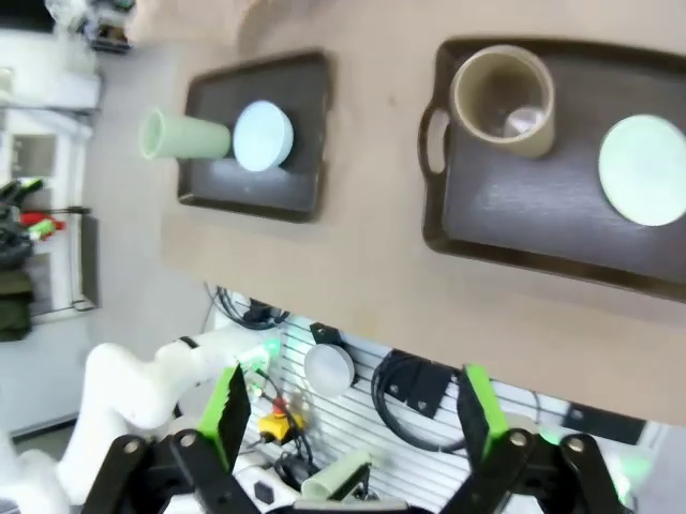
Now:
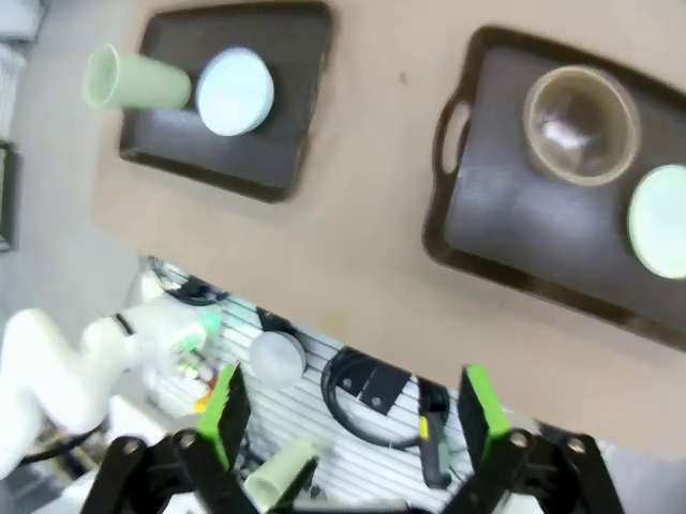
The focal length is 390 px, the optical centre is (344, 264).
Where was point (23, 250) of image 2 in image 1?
[106, 307]
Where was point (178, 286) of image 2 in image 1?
[242, 314]
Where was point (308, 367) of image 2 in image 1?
[358, 377]
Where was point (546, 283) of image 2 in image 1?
[540, 256]
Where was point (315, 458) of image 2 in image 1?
[368, 465]
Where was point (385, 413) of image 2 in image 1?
[431, 417]
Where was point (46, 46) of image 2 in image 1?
[108, 116]
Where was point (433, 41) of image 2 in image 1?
[409, 64]
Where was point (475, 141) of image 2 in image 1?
[455, 141]
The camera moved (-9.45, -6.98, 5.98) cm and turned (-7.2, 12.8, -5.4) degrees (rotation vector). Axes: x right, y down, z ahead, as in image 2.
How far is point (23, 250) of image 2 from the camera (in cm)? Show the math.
Same point in image 1: (106, 307)
Lens distortion: too large to triangulate
Estimated depth ≈ 264.4 cm
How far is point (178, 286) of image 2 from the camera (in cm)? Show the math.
Same point in image 1: (242, 314)
Lens distortion: too large to triangulate
Estimated depth ≈ 78.4 cm
